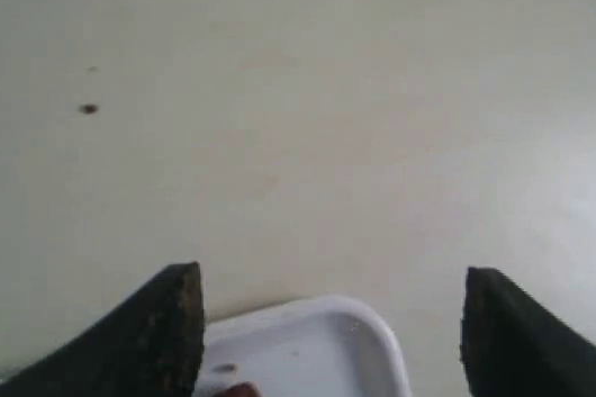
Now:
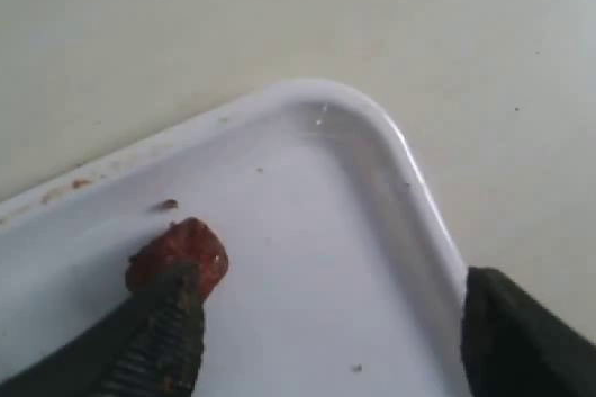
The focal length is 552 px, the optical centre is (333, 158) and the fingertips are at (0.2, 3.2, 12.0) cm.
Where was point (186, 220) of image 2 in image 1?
[246, 384]
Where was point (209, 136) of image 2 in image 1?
[275, 324]
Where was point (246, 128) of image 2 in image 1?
[298, 322]
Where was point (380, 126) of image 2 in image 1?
[385, 338]
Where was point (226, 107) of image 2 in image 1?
[290, 305]
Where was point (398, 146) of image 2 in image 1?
[395, 356]
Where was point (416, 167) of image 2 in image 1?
[404, 372]
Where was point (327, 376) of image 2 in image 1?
out of view
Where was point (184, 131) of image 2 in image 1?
[260, 316]
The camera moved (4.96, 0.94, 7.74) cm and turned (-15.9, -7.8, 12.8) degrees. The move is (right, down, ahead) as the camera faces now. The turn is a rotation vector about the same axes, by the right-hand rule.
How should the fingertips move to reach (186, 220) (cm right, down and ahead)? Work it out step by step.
In image 1: (246, 384)
Lens distortion: small
Corrected for the turn = (246, 384) rotated by (15.9, 7.8, -12.8) degrees = (357, 224)
Shift in x = 357 - 186 = 171 px
Pixels from centre = 357 - 333 = 24 px
Depth = (focal length · move right - pixels from centre · move ahead) / shift = (552 · 4.96 - 24 · 7.74) / 171 = (2737.92 - 185.76) / 171 = 2552.16 / 171 = 14.9 cm
Right of the camera = (x - centre x) · depth / focal length = (186 - 333) · 14.9 / 552 = -4.0 cm
Down from the camera = (y - centre y) · depth / focal length = (220 - 158) · 14.9 / 552 = 1.7 cm
From the fingertips = (right, down, depth) - fingertips = (-4.0, 1.7, 14.9) - (0.2, 3.2, 12.0) = (-4.2, -1.5, 2.9) cm
If I closed now, would that point be between the fingertips? no
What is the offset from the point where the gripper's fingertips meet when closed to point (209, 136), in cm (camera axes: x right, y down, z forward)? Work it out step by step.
In image 1: (275, 324)
Lens distortion: small
Corrected for the turn = (275, 324) rotated by (15.9, 7.8, -12.8) degrees = (371, 167)
Shift in x = 371 - 209 = 162 px
Pixels from centre = 371 - 333 = 38 px
Depth = (focal length · move right - pixels from centre · move ahead) / shift = (552 · 4.96 - 38 · 7.74) / 162 = (2737.92 - 294.12) / 162 = 2443.8 / 162 = 15.1 cm
Right of the camera = (x - centre x) · depth / focal length = (209 - 333) · 15.1 / 552 = -3.4 cm
Down from the camera = (y - centre y) · depth / focal length = (136 - 158) · 15.1 / 552 = -0.6 cm
From the fingertips = (right, down, depth) - fingertips = (-3.4, -0.6, 15.1) - (0.2, 3.2, 12.0) = (-3.6, -3.8, 3.1) cm
If I closed now, would that point be between the fingertips? no
